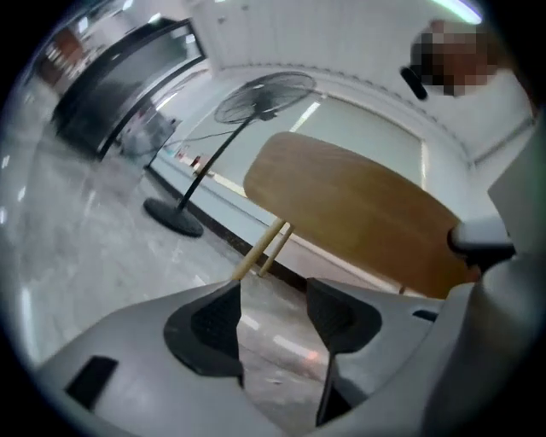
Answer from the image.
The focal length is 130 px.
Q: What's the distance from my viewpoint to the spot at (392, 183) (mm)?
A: 117 mm.
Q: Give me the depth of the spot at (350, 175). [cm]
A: 13.6 cm.
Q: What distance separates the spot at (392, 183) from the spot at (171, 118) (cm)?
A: 290.1 cm.
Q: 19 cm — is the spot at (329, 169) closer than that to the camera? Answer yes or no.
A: Yes.
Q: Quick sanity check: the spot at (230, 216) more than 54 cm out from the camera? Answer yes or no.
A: Yes.
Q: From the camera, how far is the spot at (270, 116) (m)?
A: 0.857 m.
